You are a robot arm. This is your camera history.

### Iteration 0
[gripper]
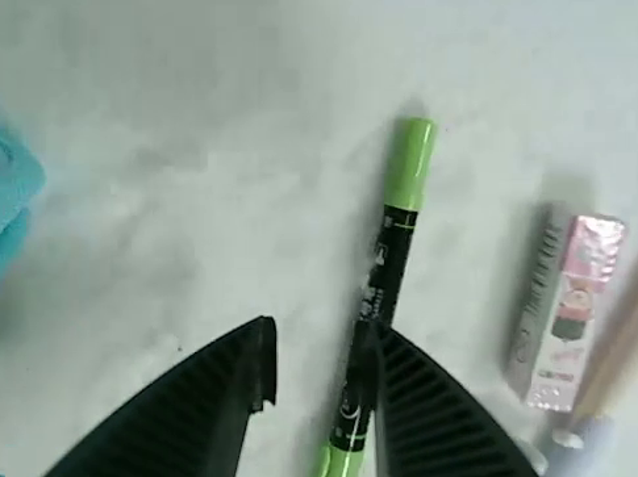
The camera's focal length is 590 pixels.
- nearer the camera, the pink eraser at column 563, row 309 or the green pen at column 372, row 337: the green pen

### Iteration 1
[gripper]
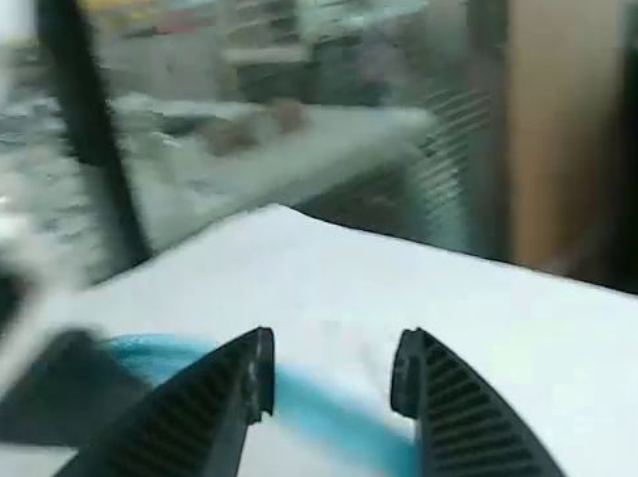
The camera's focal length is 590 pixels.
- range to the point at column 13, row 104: 24.9 inches
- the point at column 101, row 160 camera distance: 26.9 inches

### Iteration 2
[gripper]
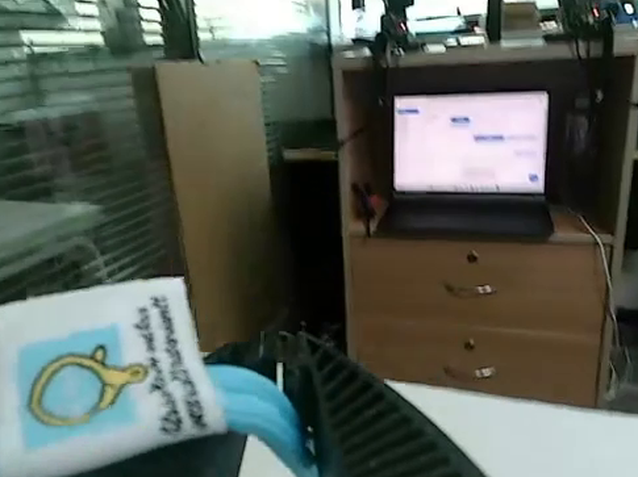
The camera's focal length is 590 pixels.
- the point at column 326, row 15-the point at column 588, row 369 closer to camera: the point at column 588, row 369
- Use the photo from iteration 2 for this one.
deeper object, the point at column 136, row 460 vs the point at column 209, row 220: the point at column 209, row 220
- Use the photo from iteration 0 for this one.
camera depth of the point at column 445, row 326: 7.2 inches
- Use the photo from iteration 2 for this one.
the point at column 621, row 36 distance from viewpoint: 41.9 inches
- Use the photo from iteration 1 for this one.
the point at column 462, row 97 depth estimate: 44.4 inches
